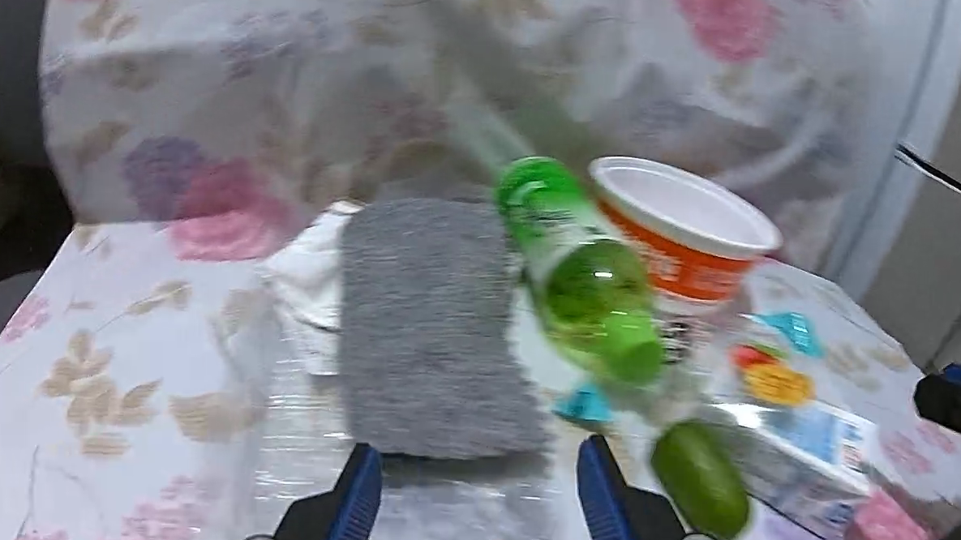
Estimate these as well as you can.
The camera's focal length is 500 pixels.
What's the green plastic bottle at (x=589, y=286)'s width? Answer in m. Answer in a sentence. To fit around the green plastic bottle at (x=589, y=286), the fingers should spread 0.061 m.
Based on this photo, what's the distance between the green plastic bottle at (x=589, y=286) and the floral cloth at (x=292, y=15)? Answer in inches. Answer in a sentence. The distance of the green plastic bottle at (x=589, y=286) from the floral cloth at (x=292, y=15) is about 10.0 in.
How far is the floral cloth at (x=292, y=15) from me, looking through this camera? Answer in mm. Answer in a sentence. In camera coordinates, the floral cloth at (x=292, y=15) has a depth of 259 mm.
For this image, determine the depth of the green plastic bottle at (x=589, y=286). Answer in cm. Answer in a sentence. From the viewpoint of this photo, the green plastic bottle at (x=589, y=286) is 25.8 cm away.
